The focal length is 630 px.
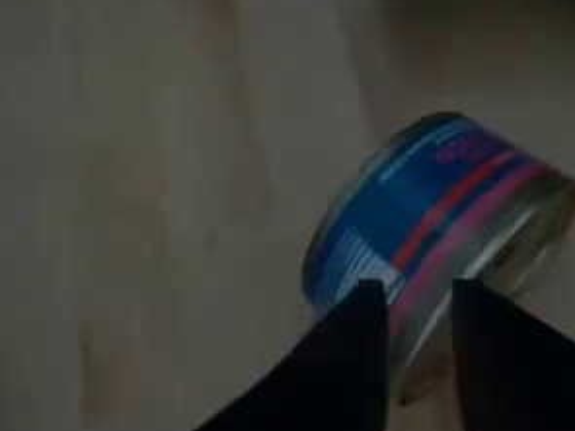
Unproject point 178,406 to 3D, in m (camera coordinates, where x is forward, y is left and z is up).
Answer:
(0.250, 0.041, -0.073)

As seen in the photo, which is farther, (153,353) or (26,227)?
(26,227)

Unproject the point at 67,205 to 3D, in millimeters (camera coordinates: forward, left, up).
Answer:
(290, 95, 5)

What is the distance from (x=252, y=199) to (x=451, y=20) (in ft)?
0.364

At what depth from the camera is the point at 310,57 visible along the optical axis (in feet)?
0.887

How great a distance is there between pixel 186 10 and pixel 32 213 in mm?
114

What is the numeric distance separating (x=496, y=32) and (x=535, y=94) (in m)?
0.032

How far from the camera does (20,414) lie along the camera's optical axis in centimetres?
27.1

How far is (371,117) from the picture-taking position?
0.836 feet

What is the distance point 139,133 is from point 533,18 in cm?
17.5

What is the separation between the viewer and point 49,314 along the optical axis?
0.913 feet

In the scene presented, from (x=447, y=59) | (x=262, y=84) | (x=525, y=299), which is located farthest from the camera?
(x=262, y=84)

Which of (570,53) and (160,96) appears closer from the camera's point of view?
(570,53)

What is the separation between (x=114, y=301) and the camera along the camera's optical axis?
0.270 m

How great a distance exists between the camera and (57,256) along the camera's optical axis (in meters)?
0.285

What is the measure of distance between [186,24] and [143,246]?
0.341ft

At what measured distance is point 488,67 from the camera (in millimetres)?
244

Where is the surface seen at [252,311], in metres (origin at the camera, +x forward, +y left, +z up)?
(0.250, 0.013, -0.037)

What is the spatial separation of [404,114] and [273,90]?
0.058 meters

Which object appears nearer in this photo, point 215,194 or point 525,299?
point 525,299

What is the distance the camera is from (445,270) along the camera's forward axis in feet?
0.452

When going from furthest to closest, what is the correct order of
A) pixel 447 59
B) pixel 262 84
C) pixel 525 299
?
pixel 262 84
pixel 447 59
pixel 525 299

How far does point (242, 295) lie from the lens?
254 millimetres
